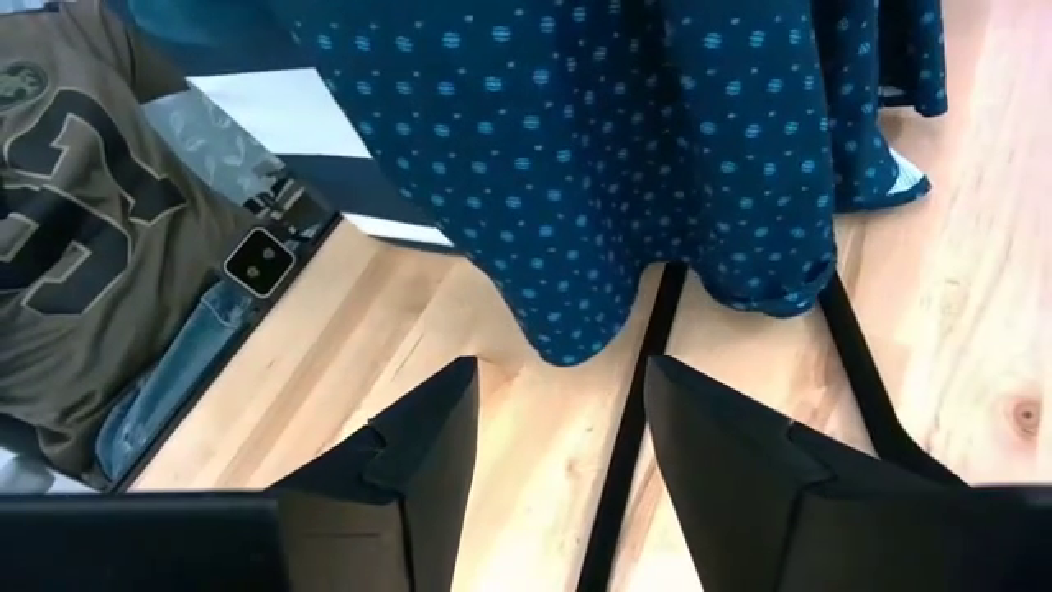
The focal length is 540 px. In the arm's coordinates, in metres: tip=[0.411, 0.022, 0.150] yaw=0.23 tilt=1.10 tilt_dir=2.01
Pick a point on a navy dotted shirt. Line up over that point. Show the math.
Navy dotted shirt: at (615, 134)
Spot straight below the gripper: (694, 567)
Gap right in the image: about 0.013 m (as if seen from straight overhead; perspective puts the point's pixel left of the landing spot)
Gap up in the image: about 0.130 m
Image right, in the arm's axes = (cos(yaw), sin(yaw)) = (cos(0.23), sin(0.23)) = (0.974, 0.228)
Image up, in the arm's axes = (-sin(yaw), cos(yaw)) = (-0.228, 0.974)
Move = gap right * image right + gap up * image up = 0.013 * (0.974, 0.228) + 0.130 * (-0.228, 0.974) = (-0.017, 0.130) m
Target = tip + move = (0.411, 0.022) + (-0.017, 0.130) = (0.394, 0.152) m
Length of the move = sqrt((-0.017)^2 + 0.130^2) = 0.131 m
Lined up before the move (within 0.02 m)? 0.131 >= 0.02, so no
